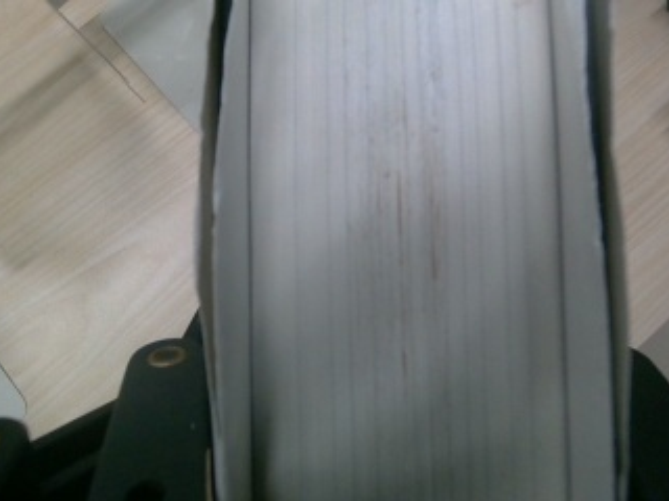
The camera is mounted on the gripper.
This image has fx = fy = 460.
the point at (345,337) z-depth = 62mm.
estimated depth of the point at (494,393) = 61mm.
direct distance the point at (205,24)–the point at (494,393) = 296mm.
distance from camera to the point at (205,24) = 285mm.
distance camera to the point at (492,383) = 61mm.
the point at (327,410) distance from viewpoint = 63mm.
